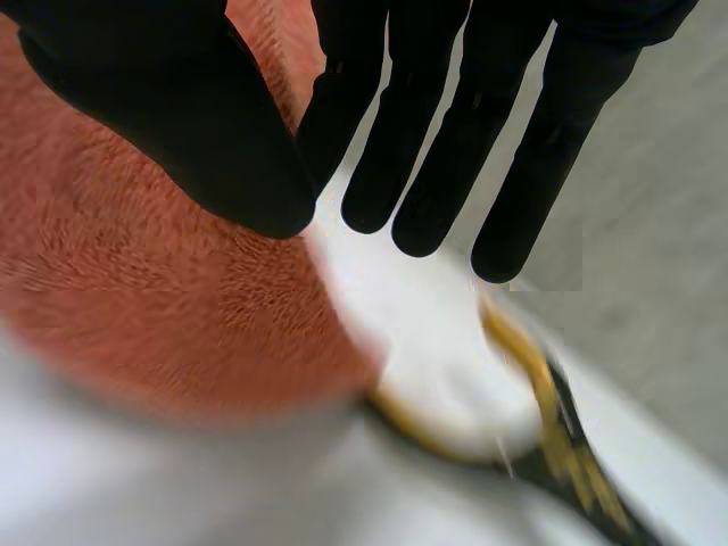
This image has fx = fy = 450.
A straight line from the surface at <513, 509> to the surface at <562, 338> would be 0.39m long.
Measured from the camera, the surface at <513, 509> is 0.26m away.
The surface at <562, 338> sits 0.60m from the camera.
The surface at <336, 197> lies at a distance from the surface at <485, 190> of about 0.22m.
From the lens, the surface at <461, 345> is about 0.43m away.
